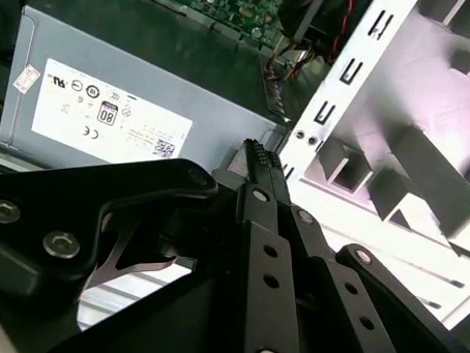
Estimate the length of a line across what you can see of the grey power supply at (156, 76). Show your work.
Actual size ~ 14.6 cm
Opposite edges: (10, 75), (261, 78)
Size in the image = sqrt((261 - 10)**2 + (78 - 75)**2) = 251 px
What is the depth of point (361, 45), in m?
0.176
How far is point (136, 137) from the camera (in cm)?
22.0
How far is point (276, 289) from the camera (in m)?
0.082
